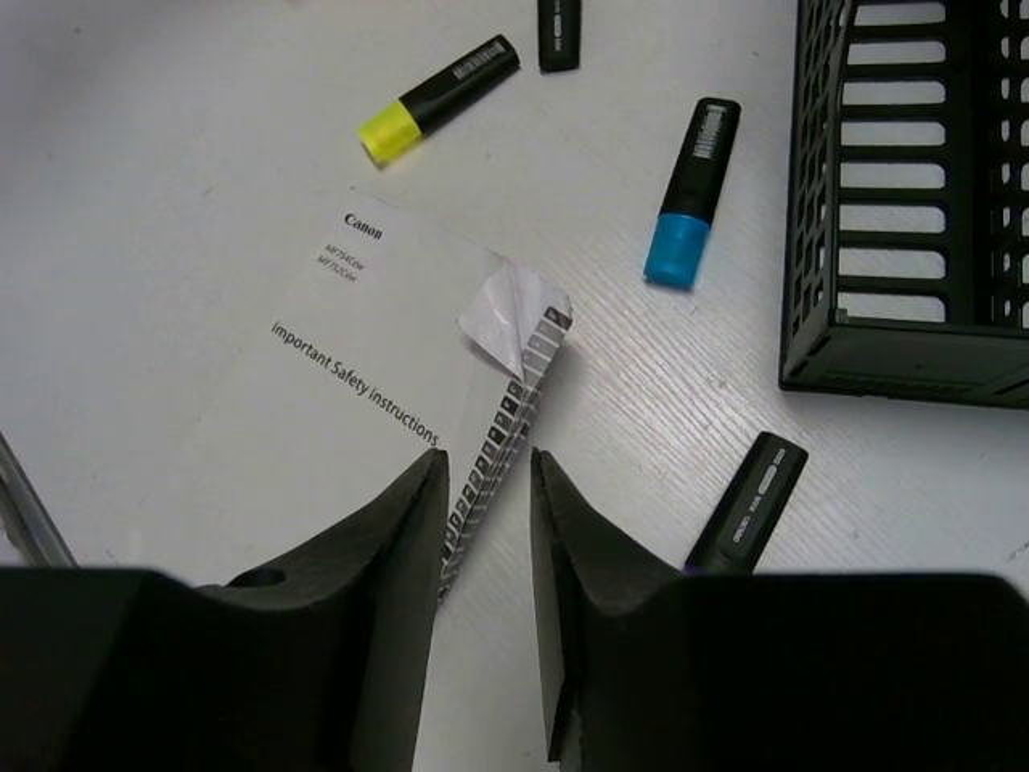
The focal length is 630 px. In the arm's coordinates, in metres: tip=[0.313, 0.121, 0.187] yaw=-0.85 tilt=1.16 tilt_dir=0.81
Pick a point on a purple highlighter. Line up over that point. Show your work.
Purple highlighter: pixel (753, 502)
Where the gripper would land: (572, 517)
Offset right in the picture ≈ 0.085 m
Offset up in the picture ≈ 0.005 m
Picture right, in the arm's axes = (cos(yaw), sin(yaw)) = (cos(-0.85), sin(-0.85)) = (0.660, -0.751)
Picture up, in the arm's axes = (-sin(yaw), cos(yaw)) = (0.751, 0.660)
Move = offset right × picture right + offset up × picture up = 0.085 × (0.660, -0.751) + 0.005 × (0.751, 0.660) = (0.060, -0.061) m
Target = tip + move = (0.313, 0.121) + (0.060, -0.061) = (0.373, 0.060) m
Distance to move = √(0.060² + (-0.061)²) = 0.086 m
Already lined up (within 0.02 m)? 0.086 ≥ 0.02, so no
